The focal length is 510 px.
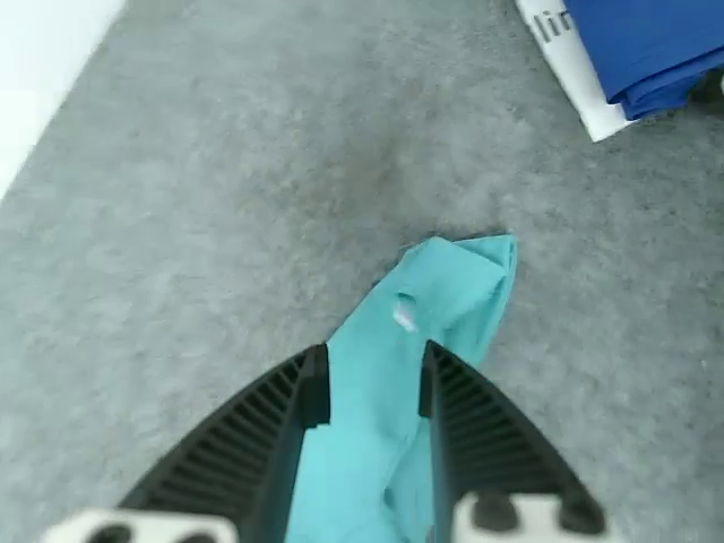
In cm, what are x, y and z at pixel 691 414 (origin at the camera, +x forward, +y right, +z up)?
(26.6, 17.2, -7.4)

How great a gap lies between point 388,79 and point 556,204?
136mm

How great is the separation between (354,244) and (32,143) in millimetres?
280

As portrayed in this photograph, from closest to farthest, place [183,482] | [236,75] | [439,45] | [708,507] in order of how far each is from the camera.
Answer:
[183,482], [708,507], [439,45], [236,75]

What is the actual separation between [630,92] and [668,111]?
52 mm

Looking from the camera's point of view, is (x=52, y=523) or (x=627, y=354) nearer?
(x=627, y=354)

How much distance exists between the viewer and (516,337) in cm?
29.4

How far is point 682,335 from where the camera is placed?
10.70 inches

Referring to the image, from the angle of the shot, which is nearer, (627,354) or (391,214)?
(627,354)

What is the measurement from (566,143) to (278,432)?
0.271 m

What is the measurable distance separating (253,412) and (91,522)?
0.036 meters

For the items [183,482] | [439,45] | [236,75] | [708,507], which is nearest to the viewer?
[183,482]

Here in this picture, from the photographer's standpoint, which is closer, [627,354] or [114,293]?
[627,354]

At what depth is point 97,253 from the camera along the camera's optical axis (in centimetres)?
37.3

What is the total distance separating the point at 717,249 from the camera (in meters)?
0.277

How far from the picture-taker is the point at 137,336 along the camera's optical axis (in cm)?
35.2

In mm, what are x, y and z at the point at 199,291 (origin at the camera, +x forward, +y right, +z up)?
(347, -109, -13)

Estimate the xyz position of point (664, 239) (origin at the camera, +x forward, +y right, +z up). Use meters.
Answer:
(0.284, 0.168, 0.019)

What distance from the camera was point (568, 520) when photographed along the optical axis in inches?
2.86

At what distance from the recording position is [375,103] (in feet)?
1.112

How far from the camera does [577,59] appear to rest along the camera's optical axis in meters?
0.294

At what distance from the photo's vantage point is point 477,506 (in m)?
0.075

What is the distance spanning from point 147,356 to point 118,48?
244 mm
